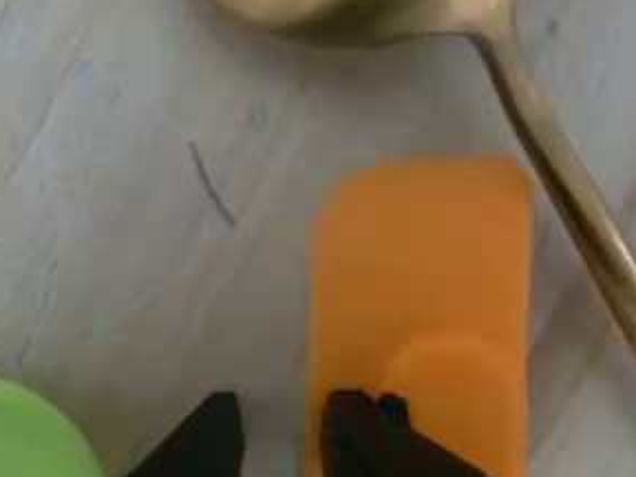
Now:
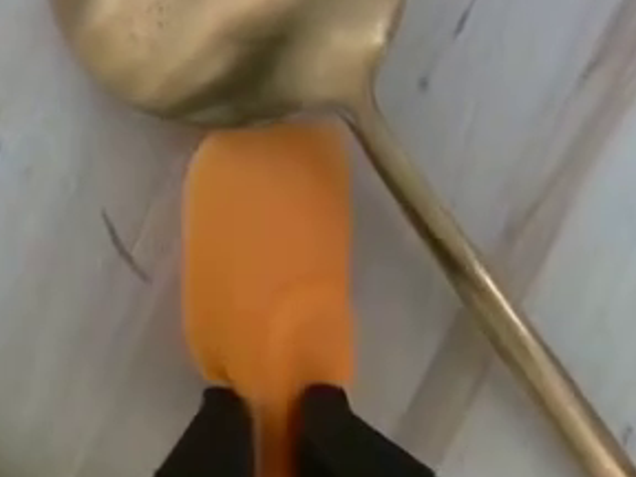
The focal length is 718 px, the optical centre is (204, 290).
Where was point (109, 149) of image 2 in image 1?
[205, 73]
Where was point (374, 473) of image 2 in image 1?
on the gripper
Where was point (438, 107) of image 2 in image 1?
[570, 49]
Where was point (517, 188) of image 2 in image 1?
out of view
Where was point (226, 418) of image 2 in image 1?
on the gripper
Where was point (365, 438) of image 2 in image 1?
on the gripper
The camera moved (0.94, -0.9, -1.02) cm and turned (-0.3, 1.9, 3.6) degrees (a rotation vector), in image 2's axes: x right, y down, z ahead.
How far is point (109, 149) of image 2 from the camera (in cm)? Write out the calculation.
Match in image 1: (205, 73)
Lens distortion: small
With the camera's turn undone = (205, 73) rotated by (0.3, -1.9, -3.6) degrees = (167, 70)
Parallax in y = 70 − 149 = -79 px
Pixels from centre = 70 − 290 = -220 px
Depth = (focal length × move down − pixels from centre × move ahead) ÷ parallax = (718 × (-0.9) − (-220) × (-1.02)) ÷ (-79) = (-646.2 − 224.4) ÷ (-79) = -870.6 ÷ (-79) = 11.0 cm
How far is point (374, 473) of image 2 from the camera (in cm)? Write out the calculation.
Match in image 1: it moves with the camera, so can't triangulate
Estimated depth ≈ 7.6 cm
